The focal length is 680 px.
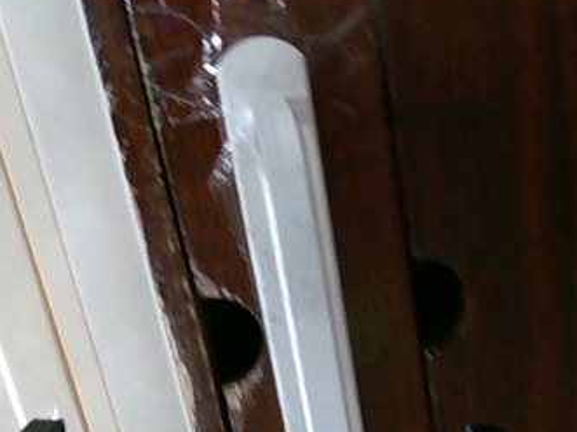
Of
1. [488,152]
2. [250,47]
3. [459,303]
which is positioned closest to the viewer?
[250,47]

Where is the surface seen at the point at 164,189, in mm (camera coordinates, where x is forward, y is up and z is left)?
(240, 10, 43)

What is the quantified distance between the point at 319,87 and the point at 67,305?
0.125 meters

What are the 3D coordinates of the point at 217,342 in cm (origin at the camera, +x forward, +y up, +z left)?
(26.5, -4.9, 2.7)

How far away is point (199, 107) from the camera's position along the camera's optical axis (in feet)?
0.758

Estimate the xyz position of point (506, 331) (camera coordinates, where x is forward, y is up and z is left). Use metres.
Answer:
(0.272, -0.047, -0.088)

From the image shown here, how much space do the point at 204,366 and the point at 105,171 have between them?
0.084 meters

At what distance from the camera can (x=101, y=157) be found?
24.1cm

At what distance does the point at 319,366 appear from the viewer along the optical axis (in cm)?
23.2

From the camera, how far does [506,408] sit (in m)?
0.285

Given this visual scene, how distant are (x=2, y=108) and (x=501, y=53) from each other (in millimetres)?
174

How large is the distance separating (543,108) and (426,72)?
47mm

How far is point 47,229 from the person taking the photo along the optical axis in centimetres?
24.8

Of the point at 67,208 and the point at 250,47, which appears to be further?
the point at 67,208

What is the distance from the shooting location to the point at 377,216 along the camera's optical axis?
25.0cm

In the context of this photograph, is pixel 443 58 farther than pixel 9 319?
No

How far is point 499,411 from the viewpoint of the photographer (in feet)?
0.937

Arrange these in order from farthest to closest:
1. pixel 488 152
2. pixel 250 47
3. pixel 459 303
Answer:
pixel 459 303 > pixel 488 152 > pixel 250 47

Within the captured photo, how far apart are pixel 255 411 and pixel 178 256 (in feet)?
0.240

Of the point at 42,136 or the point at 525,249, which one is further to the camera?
the point at 525,249

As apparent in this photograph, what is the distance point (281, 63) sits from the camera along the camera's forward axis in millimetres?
225

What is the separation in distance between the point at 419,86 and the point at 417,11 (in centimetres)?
2.6

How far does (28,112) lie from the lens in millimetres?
234
